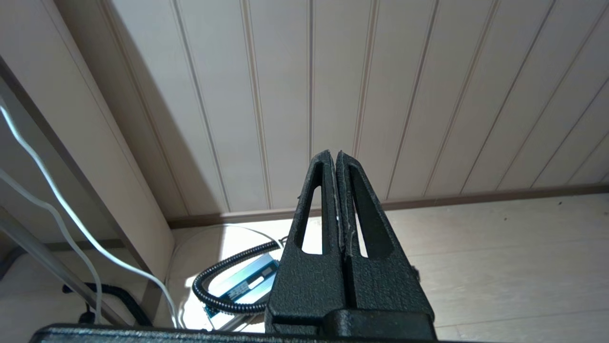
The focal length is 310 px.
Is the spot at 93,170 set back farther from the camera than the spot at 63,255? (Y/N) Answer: N
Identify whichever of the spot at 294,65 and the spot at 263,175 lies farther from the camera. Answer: The spot at 263,175
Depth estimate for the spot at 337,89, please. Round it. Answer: Approximately 64 cm
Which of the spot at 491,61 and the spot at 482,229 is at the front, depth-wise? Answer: The spot at 491,61
